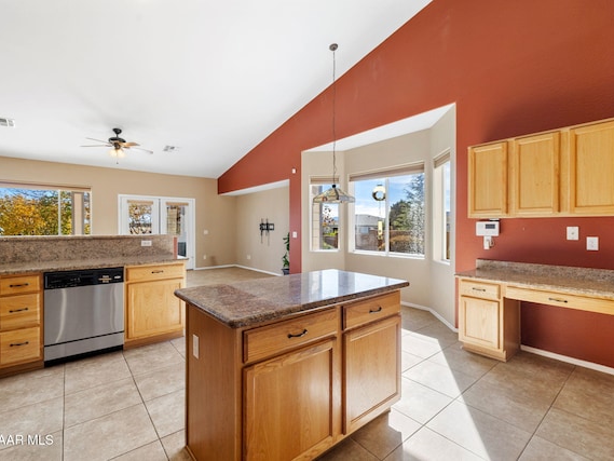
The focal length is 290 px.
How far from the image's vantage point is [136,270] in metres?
3.01

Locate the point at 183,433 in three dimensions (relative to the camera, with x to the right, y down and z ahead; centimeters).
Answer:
(-79, 129, 183)

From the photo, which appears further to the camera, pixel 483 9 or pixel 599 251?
pixel 483 9

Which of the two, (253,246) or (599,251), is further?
(253,246)

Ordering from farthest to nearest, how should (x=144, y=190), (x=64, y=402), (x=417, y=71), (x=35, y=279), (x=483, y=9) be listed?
(x=144, y=190) → (x=417, y=71) → (x=483, y=9) → (x=35, y=279) → (x=64, y=402)

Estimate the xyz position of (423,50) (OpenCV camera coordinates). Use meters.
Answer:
(1.48, -2.31, 3.84)

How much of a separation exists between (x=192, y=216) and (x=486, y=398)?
7830 millimetres

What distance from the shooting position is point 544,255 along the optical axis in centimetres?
299

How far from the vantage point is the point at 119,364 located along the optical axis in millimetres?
2705

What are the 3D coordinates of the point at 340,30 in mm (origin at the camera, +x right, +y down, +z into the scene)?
(427, -2626, 3876)

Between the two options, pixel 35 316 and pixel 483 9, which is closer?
pixel 35 316

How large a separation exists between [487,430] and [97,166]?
27.5 ft

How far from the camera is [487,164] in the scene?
305 cm

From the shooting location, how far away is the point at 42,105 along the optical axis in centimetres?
413

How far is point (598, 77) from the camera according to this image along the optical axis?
267 centimetres

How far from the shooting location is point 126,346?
9.91 feet

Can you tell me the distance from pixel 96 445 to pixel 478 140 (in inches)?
167

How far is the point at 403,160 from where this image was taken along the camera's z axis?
15.6 ft

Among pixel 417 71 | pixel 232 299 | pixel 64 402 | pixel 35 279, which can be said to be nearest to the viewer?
pixel 232 299

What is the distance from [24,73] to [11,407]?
152 inches

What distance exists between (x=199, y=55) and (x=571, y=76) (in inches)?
159

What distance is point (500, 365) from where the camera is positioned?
9.32 feet

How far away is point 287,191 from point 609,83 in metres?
5.63
